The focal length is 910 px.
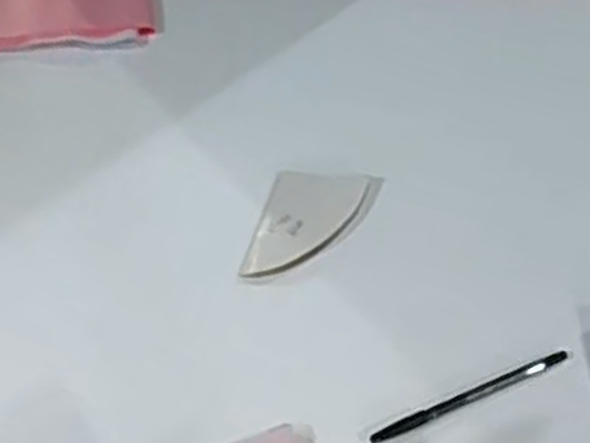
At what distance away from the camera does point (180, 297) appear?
0.692 m

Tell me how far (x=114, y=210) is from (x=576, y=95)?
38.7 centimetres

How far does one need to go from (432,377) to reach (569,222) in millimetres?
166

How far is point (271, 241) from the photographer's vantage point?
0.664 m

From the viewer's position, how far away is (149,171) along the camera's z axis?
71.2 cm

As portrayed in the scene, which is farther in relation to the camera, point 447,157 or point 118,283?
point 447,157

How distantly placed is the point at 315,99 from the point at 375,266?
14.5 cm

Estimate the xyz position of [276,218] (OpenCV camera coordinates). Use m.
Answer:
(-0.014, -0.002, 0.674)

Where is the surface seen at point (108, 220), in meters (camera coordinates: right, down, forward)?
(-0.143, 0.000, 0.691)

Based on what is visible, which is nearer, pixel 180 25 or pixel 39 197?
pixel 39 197

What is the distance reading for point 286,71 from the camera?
2.460 ft

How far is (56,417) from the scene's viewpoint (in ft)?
2.089

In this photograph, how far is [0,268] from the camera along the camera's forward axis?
657mm

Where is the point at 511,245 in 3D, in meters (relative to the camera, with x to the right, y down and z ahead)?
(0.172, 0.019, 0.728)

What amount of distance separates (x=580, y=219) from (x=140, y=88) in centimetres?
36.4

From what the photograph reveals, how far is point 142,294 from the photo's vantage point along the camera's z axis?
686 mm

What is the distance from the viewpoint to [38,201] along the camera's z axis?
68.2cm

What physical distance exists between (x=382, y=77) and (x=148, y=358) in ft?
0.981

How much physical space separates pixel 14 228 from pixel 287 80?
247 mm

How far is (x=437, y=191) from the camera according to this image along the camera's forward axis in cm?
74.7

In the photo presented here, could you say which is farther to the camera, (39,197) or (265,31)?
(265,31)
